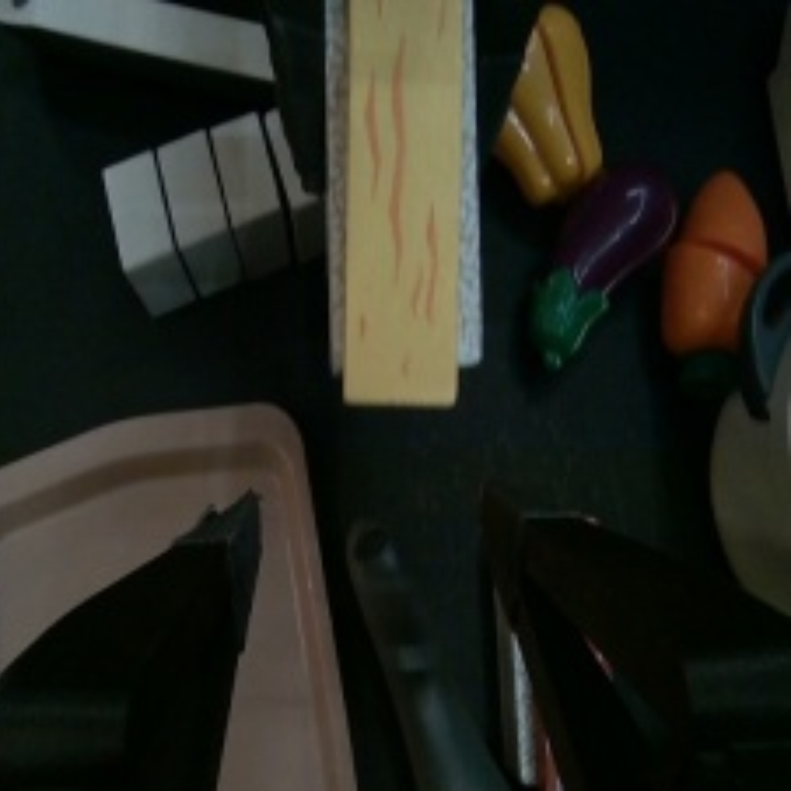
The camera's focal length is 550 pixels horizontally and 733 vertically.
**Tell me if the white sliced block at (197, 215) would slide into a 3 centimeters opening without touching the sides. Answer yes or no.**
Yes.

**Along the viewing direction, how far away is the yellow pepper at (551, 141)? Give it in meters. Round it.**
0.24 meters.

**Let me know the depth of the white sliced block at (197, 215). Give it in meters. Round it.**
0.22 meters.

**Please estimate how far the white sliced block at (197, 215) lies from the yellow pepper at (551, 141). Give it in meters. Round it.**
0.15 meters.

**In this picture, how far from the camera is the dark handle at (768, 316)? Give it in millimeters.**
208 millimeters.

